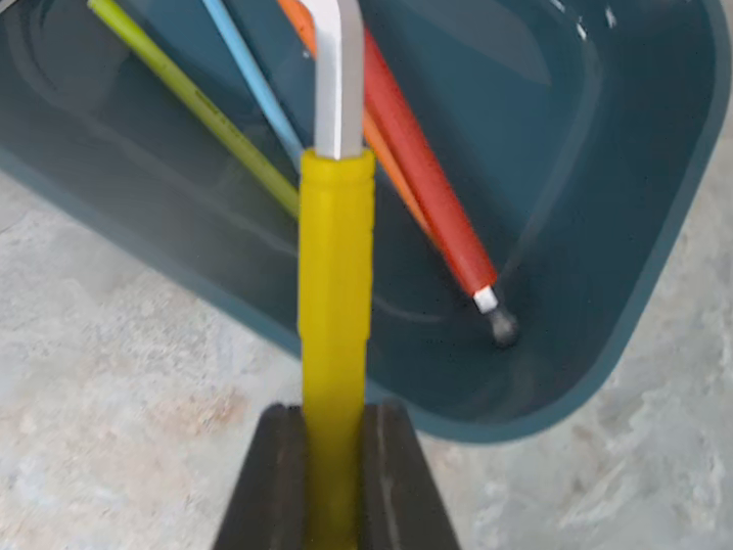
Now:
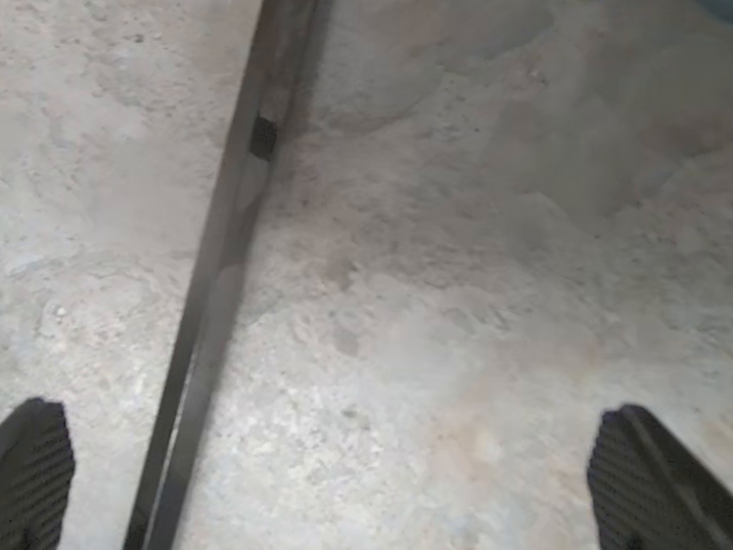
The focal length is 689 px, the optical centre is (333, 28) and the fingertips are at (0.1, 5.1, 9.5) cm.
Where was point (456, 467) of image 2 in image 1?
[9, 436]
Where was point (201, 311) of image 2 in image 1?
out of view
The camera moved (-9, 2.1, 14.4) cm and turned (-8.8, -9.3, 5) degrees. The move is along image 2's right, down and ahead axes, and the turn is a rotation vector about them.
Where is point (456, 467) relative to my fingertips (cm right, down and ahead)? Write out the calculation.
Match in image 1: (9, 436)
Lens distortion: small
Corrected for the turn = (9, 436) rotated by (8.8, 9.3, -5) degrees = (182, 305)
Parallax in x = 182 - 456 = -274 px
Pixels from centre = 182 - 333 = -151 px
Depth = (focal length · move right - pixels from centre · move ahead) / parallax = (689 · (-9) - (-151) · 14.4) / (-274) = (-6201 - (-2174.4)) / (-274) = -4026.6 / (-274) = 14.7 cm
Right of the camera ≈ 2.6 cm
Down from the camera ≈ 8.7 cm
Offset = (right, down, depth) - fingertips = (2.6, 8.7, 14.7) - (0.1, 5.1, 9.5) = (2.5, 3.6, 5.2) cm
Would closing now pinch that exact spot? no
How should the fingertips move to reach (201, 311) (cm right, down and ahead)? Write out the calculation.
Match in image 1: out of view, so can't triangulate
Depth ≈ 14.3 cm
Right of the camera ≈ -2.7 cm
Down from the camera ≈ 5.5 cm
Offset = (right, down, depth) - fingertips = (-2.7, 5.5, 14.3) - (0.1, 5.1, 9.5) = (-2.8, 0.4, 4.8) cm
Would closing now pinch that exact spot? no
